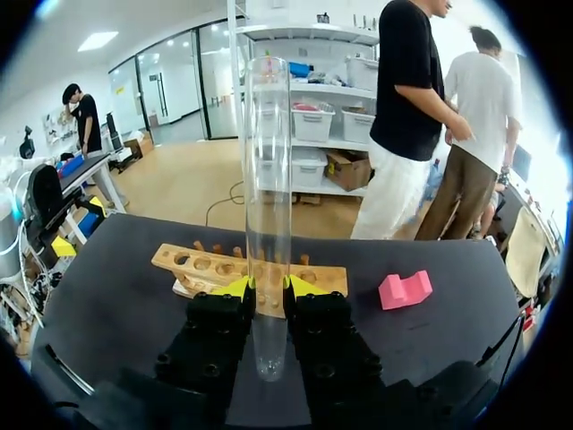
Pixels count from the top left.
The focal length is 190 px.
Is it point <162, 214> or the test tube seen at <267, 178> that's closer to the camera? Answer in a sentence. Comparing point <162, 214> and the test tube seen at <267, 178>, the smaller distance from the camera belongs to the test tube seen at <267, 178>.
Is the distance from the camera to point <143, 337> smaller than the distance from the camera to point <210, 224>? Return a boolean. true
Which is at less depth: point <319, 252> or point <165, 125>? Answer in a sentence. Between point <319, 252> and point <165, 125>, the one closer to the camera is point <319, 252>.
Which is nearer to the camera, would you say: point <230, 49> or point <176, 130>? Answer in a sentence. Of point <230, 49> and point <176, 130>, the lower depth value goes to point <230, 49>.
